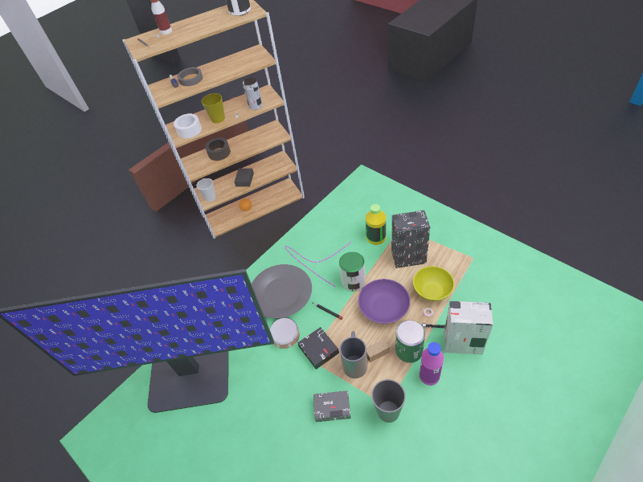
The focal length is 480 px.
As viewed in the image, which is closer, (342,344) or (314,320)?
(342,344)

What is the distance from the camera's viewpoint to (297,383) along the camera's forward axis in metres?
1.288

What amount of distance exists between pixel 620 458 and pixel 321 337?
728 millimetres

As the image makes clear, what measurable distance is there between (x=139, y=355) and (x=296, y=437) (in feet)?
1.457

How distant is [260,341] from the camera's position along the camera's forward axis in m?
1.212

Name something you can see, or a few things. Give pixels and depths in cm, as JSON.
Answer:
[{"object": "can", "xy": [352, 271], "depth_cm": 136.6}, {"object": "box", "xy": [410, 238], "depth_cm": 138.0}, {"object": "monitor", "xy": [153, 333], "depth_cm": 112.0}, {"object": "bottle", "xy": [431, 364], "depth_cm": 115.4}]

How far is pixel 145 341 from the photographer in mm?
1144

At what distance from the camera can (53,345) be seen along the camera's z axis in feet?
3.627

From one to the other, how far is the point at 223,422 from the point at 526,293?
3.003 feet

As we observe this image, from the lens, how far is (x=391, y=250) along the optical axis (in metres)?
1.516

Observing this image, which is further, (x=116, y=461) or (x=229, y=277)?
(x=116, y=461)

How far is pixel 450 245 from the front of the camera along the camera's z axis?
1520 mm

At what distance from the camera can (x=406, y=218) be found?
1.376m

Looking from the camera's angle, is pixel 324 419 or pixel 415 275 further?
pixel 415 275

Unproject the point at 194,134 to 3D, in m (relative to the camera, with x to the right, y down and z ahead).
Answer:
(-0.537, -0.452, 2.029)

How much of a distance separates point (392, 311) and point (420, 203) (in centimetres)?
44.0

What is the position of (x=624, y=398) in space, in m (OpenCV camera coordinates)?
(0.744, 0.386, 1.175)

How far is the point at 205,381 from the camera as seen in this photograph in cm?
131.0
